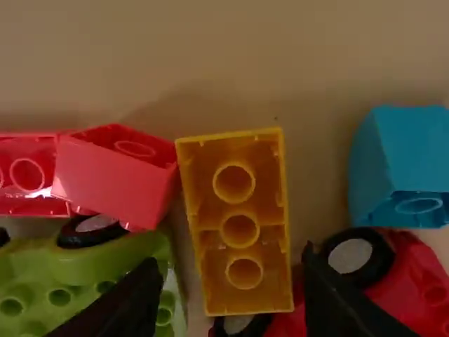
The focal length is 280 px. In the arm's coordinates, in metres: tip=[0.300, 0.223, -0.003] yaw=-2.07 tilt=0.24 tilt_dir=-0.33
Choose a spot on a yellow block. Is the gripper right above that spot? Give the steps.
Yellow block: at (242, 224)
Where the gripper would land: (231, 270)
Gap right in the picture ≈ 0.004 m
Gap up in the picture ≈ 0.016 m
Picture right, in the arm's axes = (cos(yaw), sin(yaw)) = (cos(-2.07), sin(-2.07)) = (-0.479, -0.878)
Picture up, in the arm's axes = (-sin(yaw), cos(yaw)) = (0.878, -0.479)
Move = gap right × picture right + gap up × picture up = 0.004 × (-0.479, -0.878) + 0.016 × (0.878, -0.479) = (0.012, -0.011) m
Target = tip + move = (0.300, 0.223) + (0.012, -0.011) = (0.312, 0.212) m
Distance to move = √(0.012² + (-0.011)²) = 0.016 m
Lined up (within 0.02 m)? 0.016 < 0.02, so yes
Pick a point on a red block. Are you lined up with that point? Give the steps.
Red block: at (116, 175)
Where the gripper would land: (231, 270)
Gap right in the picture ≈ -0.032 m
Gap up in the picture ≈ 0.036 m
Picture right, in the arm's axes = (cos(yaw), sin(yaw)) = (cos(-2.07), sin(-2.07)) = (-0.479, -0.878)
Picture up, in the arm's axes = (-sin(yaw), cos(yaw)) = (0.878, -0.479)
Move = gap right × picture right + gap up × picture up = -0.032 × (-0.479, -0.878) + 0.036 × (0.878, -0.479) = (0.047, 0.011) m
Target = tip + move = (0.300, 0.223) + (0.047, 0.011) = (0.347, 0.234) m
Distance to move = √(0.047² + 0.011²) = 0.048 m
Lined up (within 0.02 m)? 0.048 ≥ 0.02, so no
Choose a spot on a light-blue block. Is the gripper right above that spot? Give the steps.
Light-blue block: at (410, 166)
Where the gripper would land: (231, 270)
Gap right in the picture ≈ 0.052 m
Gap up in the picture ≈ 0.039 m
Picture right, in the arm's axes = (cos(yaw), sin(yaw)) = (cos(-2.07), sin(-2.07)) = (-0.479, -0.878)
Picture up, in the arm's axes = (-sin(yaw), cos(yaw)) = (0.878, -0.479)
Move = gap right × picture right + gap up × picture up = 0.052 × (-0.479, -0.878) + 0.039 × (0.878, -0.479) = (0.009, -0.064) m
Target = tip + move = (0.300, 0.223) + (0.009, -0.064) = (0.309, 0.159) m
Distance to move = √(0.009² + (-0.064)²) = 0.065 m
Lined up (within 0.02 m)? 0.065 ≥ 0.02, so no
